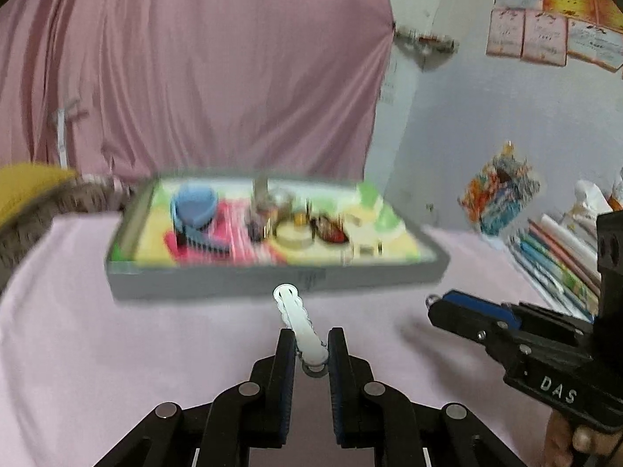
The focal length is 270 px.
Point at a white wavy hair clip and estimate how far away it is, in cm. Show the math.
Position in the image: (299, 323)
Endpoints: (282, 283), (322, 375)
Size in the image = sqrt((322 - 282)**2 + (375 - 283)**2) = 100 px
Real size ~ 5.1 cm
Depth = focal length * real size / size in the image = 270 * 5.1 / 100 = 13.8 cm
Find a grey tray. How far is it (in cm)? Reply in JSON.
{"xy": [228, 279], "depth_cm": 19.9}
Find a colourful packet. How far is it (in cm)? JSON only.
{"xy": [498, 191], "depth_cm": 82.0}
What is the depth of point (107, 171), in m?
0.924
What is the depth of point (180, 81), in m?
0.845
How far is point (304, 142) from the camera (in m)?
1.188
